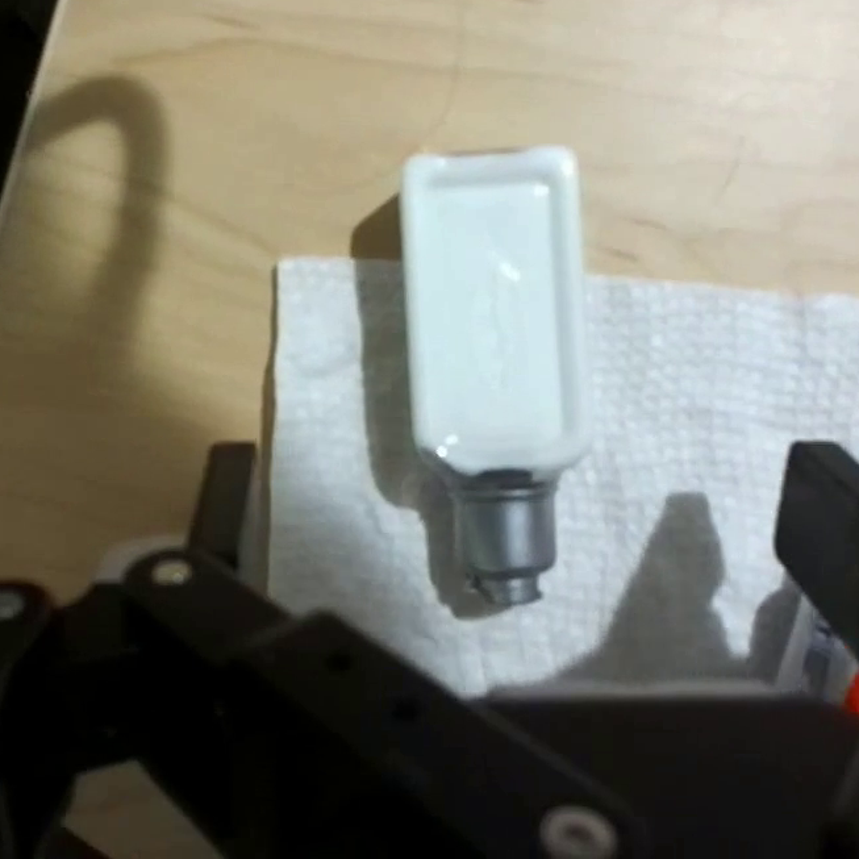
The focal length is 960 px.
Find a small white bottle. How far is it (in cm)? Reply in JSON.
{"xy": [497, 319], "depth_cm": 16.7}
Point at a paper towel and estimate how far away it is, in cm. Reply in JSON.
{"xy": [693, 399], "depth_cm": 18.5}
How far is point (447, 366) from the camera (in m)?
0.167
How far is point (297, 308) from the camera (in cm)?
18.9
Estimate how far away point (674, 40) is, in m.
0.189
